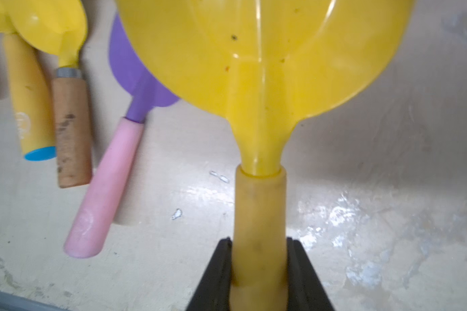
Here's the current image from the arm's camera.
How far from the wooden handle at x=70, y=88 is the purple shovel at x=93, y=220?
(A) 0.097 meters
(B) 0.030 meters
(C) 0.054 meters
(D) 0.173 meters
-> A
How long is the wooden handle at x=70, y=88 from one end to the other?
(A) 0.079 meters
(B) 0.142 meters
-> A
